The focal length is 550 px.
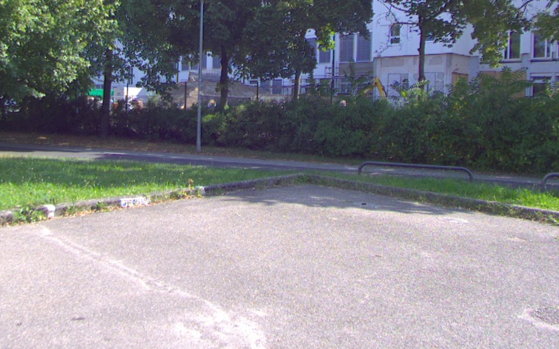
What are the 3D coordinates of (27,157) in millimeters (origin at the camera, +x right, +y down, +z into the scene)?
(-5828, -335, 12093)

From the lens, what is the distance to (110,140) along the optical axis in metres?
17.7

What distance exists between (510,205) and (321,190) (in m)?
2.70

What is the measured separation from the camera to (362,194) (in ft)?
29.9

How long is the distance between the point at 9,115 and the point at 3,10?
16.6 m

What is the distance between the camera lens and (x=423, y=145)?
14.4 metres

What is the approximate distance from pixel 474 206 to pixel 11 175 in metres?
7.38

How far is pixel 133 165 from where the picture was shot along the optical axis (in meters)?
11.2

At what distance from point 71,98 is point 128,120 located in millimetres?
3477

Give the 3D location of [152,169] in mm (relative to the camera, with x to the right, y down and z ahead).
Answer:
(-2467, -79, 10535)

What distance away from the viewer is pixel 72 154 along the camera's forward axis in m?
13.8

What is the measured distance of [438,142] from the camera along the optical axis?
47.3 ft

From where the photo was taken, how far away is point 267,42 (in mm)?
16168

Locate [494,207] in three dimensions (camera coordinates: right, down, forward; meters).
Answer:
(2.99, 0.42, 8.49)

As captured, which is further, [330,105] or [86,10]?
[330,105]

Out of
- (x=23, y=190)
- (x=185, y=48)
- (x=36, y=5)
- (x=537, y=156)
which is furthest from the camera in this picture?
(x=185, y=48)

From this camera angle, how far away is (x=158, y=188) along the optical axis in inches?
321

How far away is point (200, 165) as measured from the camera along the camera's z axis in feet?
38.7

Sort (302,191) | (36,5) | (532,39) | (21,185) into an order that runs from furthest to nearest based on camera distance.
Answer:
(532,39) > (36,5) > (302,191) > (21,185)

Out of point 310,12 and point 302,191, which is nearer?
point 302,191

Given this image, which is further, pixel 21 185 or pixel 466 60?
pixel 466 60

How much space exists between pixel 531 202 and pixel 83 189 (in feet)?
20.8

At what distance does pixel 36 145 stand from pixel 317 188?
10.1 meters
